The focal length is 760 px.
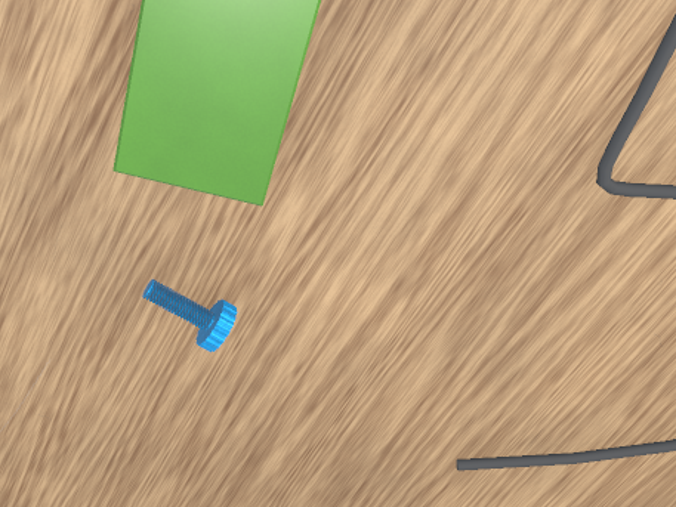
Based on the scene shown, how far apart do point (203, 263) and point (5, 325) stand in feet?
0.26

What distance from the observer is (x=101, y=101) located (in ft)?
0.79

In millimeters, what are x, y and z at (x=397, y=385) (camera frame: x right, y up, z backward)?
(24, -54, -310)

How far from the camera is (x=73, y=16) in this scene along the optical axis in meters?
0.23

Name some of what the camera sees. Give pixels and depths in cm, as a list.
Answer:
- block (221, 49): 20.6 cm
- bolt (195, 312): 27.0 cm

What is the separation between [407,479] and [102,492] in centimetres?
13.5

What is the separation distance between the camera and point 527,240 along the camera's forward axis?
0.28m

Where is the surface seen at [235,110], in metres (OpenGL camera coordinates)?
(-0.029, 0.041, -0.214)

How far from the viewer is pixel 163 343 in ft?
0.95

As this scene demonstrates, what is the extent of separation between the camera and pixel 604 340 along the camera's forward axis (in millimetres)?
307

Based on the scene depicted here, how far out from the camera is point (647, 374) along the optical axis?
0.32 m

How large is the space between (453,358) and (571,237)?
6.6cm

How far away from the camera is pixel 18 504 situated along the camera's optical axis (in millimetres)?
326

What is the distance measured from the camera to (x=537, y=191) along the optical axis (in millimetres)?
271
